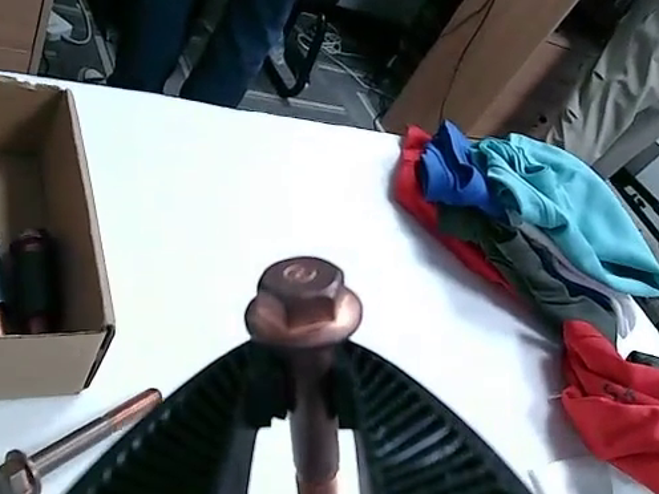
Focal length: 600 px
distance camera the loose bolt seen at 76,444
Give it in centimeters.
24.7 cm
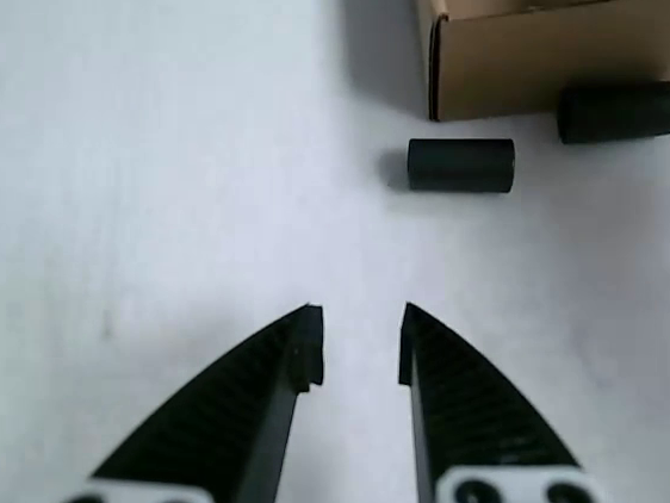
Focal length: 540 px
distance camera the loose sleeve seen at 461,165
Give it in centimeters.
17.7 cm
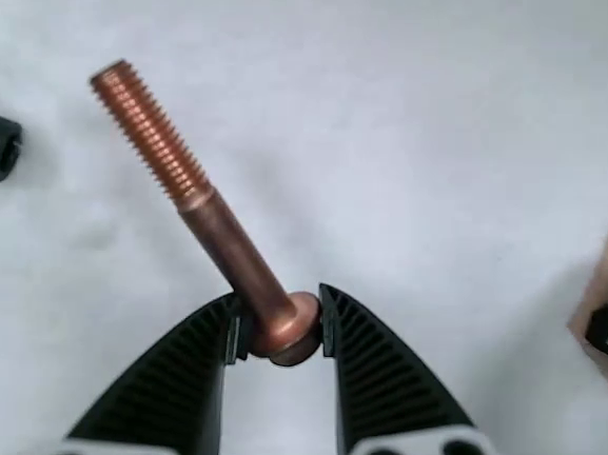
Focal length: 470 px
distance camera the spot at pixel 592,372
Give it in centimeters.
20.7 cm
